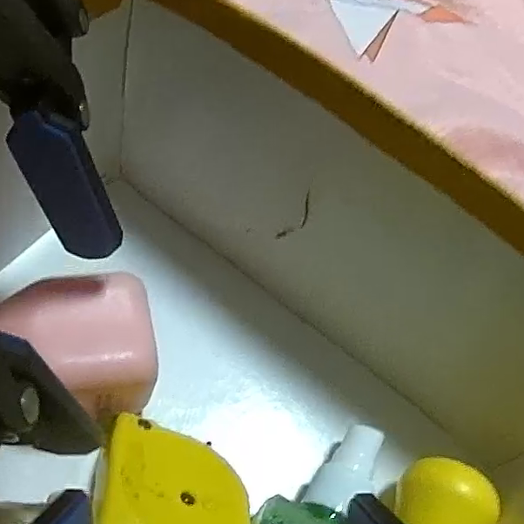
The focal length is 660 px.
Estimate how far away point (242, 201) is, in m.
0.232
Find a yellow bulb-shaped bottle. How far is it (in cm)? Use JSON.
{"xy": [446, 496], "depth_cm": 20.6}
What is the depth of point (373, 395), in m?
0.247
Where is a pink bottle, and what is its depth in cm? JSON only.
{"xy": [93, 331], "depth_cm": 19.8}
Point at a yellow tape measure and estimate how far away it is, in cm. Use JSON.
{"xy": [167, 505], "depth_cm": 19.2}
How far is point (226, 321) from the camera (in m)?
0.250
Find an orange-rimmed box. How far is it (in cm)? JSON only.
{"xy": [406, 131], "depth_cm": 16.8}
